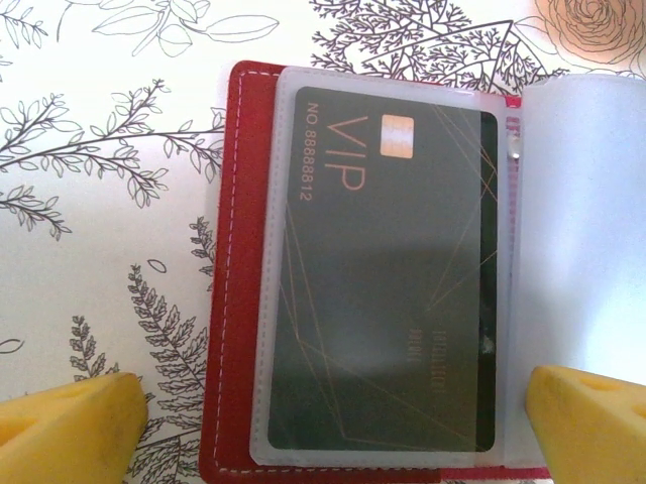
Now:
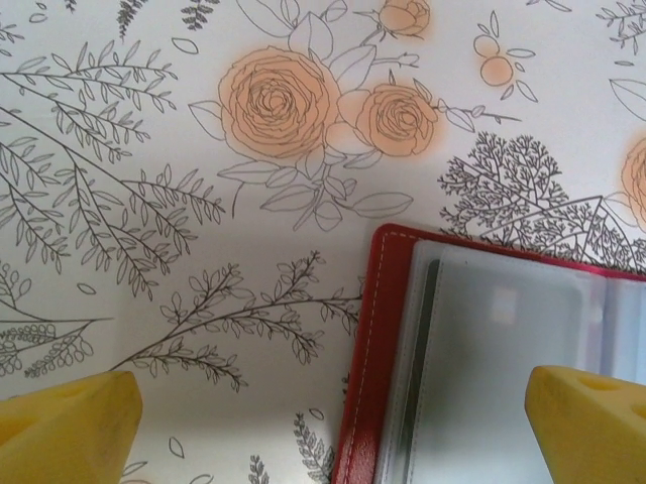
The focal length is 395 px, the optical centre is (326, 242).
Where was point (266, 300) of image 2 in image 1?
[97, 134]
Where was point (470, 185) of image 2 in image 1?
[350, 7]
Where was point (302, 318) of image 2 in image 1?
[140, 154]
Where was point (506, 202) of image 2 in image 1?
[394, 26]
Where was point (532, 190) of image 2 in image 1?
[426, 13]
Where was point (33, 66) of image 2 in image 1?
out of view
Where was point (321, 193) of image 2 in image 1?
[166, 15]
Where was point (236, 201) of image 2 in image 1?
[62, 23]
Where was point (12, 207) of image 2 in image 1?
out of view
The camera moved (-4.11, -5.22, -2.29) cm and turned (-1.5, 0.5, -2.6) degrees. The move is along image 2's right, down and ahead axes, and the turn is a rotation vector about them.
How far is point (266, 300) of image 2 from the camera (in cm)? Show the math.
Same point in image 1: (97, 134)
Lens distortion: small
Corrected for the turn = (97, 134) rotated by (1.5, -0.5, 2.6) degrees = (96, 112)
Disparity in y = 112 - 300 = -188 px
Pixels from centre = 112 - 242 = -130 px
Depth = (focal length · move down - pixels from centre · move ahead) / disparity = (395 · (-5.22) - (-130) · (-2.29)) / (-188) = (-2061.9 - 297.7) / (-188) = -2359.6 / (-188) = 12.6 cm
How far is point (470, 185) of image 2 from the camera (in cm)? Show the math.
Same point in image 1: (350, 7)
Lens distortion: small
Corrected for the turn = (350, 7) rotated by (1.5, -0.5, 2.6) degrees = (358, -6)
Disparity in y = -6 - 185 = -191 px
Pixels from centre = -6 - 242 = -248 px
Depth = (focal length · move down - pixels from centre · move ahead) / disparity = (395 · (-5.22) - (-248) · (-2.29)) / (-191) = (-2061.9 - 567.92) / (-191) = -2629.82 / (-191) = 13.8 cm
